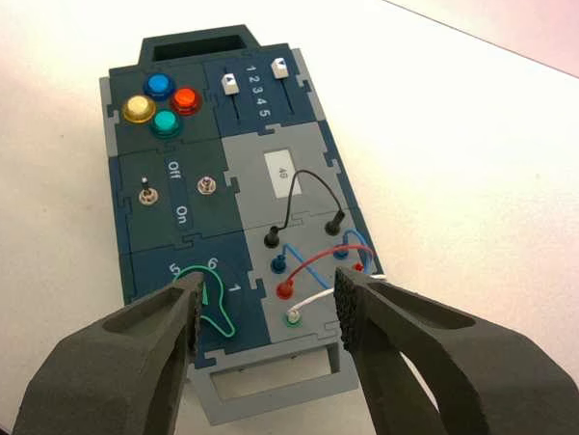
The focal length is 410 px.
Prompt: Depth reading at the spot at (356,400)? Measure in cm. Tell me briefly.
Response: It's roughly 40.2 cm from the lens.

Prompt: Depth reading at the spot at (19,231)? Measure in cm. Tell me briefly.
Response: It's roughly 41.7 cm from the lens.

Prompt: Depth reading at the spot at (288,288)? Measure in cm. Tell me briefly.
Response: It's roughly 33.9 cm from the lens.

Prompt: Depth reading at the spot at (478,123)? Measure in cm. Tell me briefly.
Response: It's roughly 55.2 cm from the lens.

